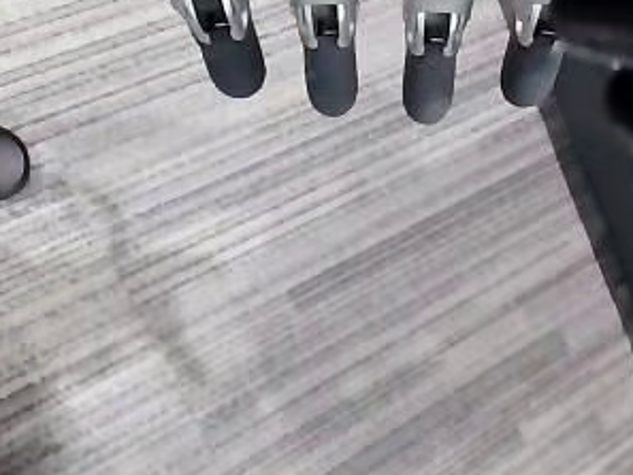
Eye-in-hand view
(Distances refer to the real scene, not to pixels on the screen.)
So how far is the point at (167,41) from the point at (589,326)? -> 54 cm.
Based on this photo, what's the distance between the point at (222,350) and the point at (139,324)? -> 8 cm.
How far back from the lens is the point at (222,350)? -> 62 cm.
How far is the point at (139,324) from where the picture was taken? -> 61 cm.
